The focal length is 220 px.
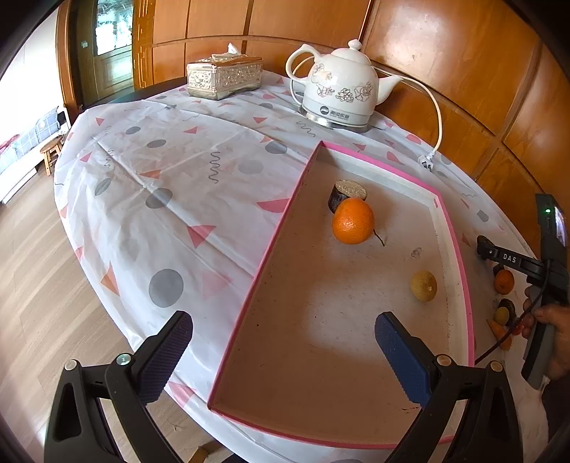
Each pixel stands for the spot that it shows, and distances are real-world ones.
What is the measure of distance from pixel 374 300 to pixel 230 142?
27.1cm

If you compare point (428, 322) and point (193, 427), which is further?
point (428, 322)

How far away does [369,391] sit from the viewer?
0.122 metres

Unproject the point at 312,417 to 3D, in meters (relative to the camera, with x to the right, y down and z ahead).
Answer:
(0.019, 0.109, 0.109)

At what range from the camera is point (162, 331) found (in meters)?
0.081

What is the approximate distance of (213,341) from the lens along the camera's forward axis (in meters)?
0.135

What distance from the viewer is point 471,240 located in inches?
10.22

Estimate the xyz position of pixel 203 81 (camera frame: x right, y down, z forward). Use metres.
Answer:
(-0.184, -0.385, 0.371)

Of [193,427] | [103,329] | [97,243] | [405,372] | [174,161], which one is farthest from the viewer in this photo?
[174,161]

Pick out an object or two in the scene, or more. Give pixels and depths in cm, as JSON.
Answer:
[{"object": "patterned tablecloth", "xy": [171, 185], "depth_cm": 21.1}, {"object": "white electric kettle", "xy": [341, 89], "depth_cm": 30.6}, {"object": "small yellow fruit", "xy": [423, 286], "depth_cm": 16.0}, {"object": "silver tissue box", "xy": [224, 76], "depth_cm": 36.9}, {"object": "pink-rimmed tray", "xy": [363, 363], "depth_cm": 13.5}]

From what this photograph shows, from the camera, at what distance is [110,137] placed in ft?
0.889

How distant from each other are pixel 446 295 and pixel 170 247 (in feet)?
0.890

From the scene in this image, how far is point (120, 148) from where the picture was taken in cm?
24.9

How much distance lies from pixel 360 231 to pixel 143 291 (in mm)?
184

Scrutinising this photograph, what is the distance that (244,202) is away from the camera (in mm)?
212

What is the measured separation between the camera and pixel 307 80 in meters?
0.340

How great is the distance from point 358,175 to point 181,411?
32.7cm

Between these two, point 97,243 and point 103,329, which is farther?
point 97,243
